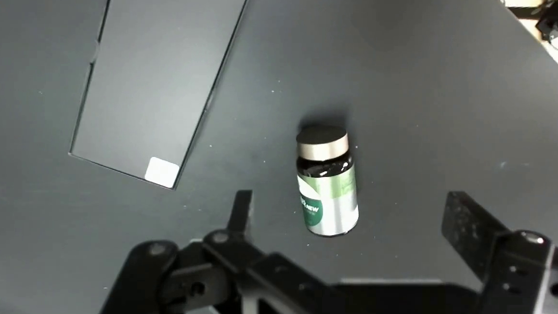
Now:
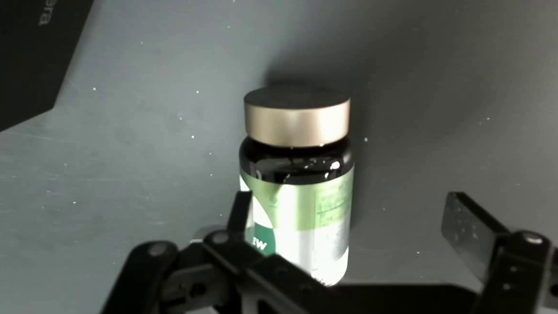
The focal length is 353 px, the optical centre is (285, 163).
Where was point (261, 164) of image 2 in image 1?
[310, 170]
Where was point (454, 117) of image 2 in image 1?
[400, 127]
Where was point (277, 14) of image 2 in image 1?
[302, 94]
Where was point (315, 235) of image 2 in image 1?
[341, 199]
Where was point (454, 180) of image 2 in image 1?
[407, 159]
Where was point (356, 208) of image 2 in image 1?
[357, 184]
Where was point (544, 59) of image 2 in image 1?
[438, 92]
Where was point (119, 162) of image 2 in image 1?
[224, 182]
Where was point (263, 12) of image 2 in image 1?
[295, 94]
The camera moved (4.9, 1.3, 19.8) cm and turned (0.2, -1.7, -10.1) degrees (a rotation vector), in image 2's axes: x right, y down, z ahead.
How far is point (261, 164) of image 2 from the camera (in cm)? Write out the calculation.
Match in image 1: (310, 170)
Lens distortion: small
With the camera's turn undone = (310, 170) rotated by (-0.2, 1.7, 10.1) degrees = (319, 176)
Parallax in x = 319 - 261 = 58 px
Pixels from centre = 319 - 285 = 34 px
Depth = (focal length * move right - pixels from centre * move ahead) / parallax = (353 * 4.9 - 34 * 19.8) / 58 = (1729.7 - 673.2) / 58 = 1056.5 / 58 = 18.2 cm
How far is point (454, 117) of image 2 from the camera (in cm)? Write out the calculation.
Match in image 1: (400, 127)
Lens distortion: small
With the camera's turn undone = (400, 127) rotated by (-0.2, 1.7, 10.1) degrees = (416, 150)
Parallax in x = 416 - 454 = -38 px
Pixels from centre = 416 - 285 = 131 px
Depth = (focal length * move right - pixels from centre * move ahead) / parallax = (353 * 4.9 - 131 * 19.8) / (-38) = (1729.7 - 2593.8) / (-38) = -864.1 / (-38) = 22.7 cm
